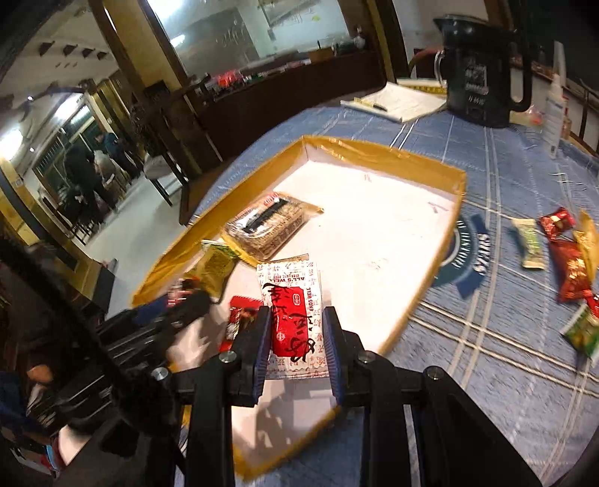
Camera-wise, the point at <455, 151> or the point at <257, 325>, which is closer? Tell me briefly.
It looks like the point at <257, 325> is nearer.
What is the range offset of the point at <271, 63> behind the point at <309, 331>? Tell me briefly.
It's 2273 millimeters deeper.
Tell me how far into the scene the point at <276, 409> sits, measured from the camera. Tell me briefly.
That's 139 millimeters.
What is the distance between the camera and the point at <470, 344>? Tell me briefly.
Maybe 124 millimeters.
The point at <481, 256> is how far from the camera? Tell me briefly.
I'd say 160 millimeters.
